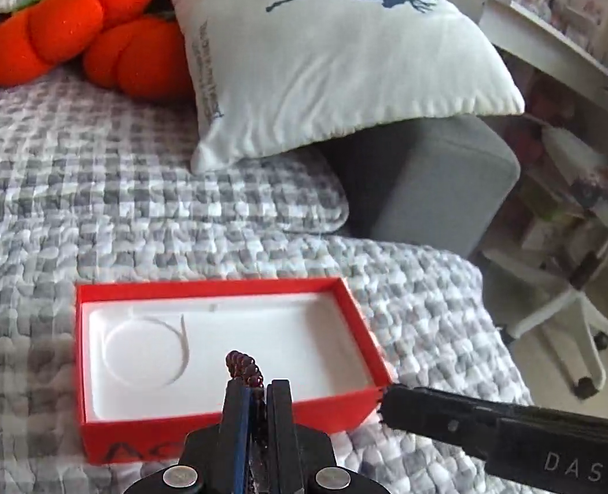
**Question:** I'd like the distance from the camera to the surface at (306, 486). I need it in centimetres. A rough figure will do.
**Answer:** Approximately 7 centimetres.

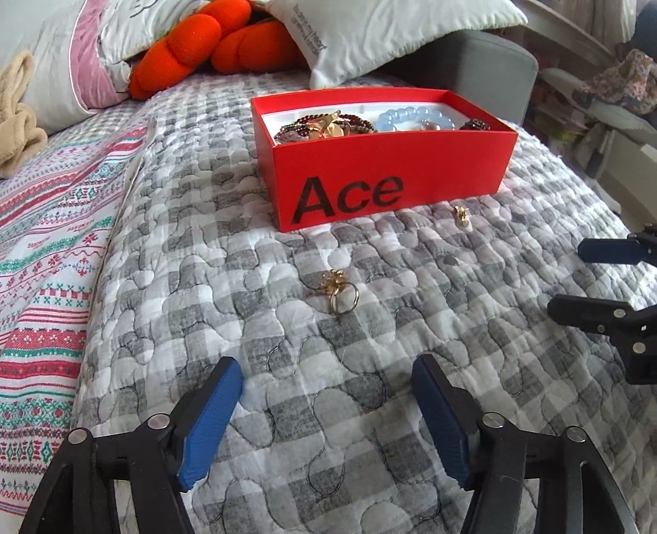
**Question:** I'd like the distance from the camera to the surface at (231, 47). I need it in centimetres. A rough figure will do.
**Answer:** Approximately 49 centimetres.

